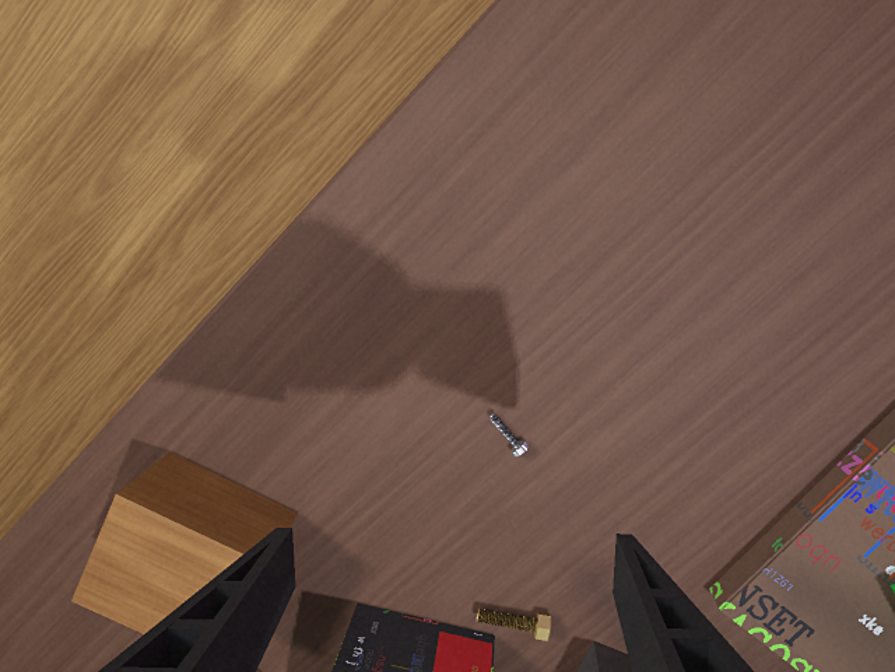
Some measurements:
Q: left/right + up/down from the gripper's centerline to the bolt at pixel (518, 622)
Use a full sentence.
A: To aim the arm at the bolt at pixel (518, 622), jog it 0.7 inches to the right and 3.3 inches down.
Q: What forward advance puts the fingertips level with the block at pixel (171, 541)? Use a full sentence.
A: The block at pixel (171, 541) lies ahead of the gripper tips, along the gripper axis, by 2.4 inches.
Q: Hey, is the bolt at pixel (516, 444) within 1.9 inches of your fingertips right now?
A: no
Q: Moving forward 5 inches along where it's aimed, does the hand stay short of pixel (659, 301)?
A: no
Q: Relative to the gripper, how far over to the left or right is the block at pixel (171, 541)? Use a full sentence.
A: The horizontal offset in the image from the tool tip to the block at pixel (171, 541) is 4.0 inches to the left.
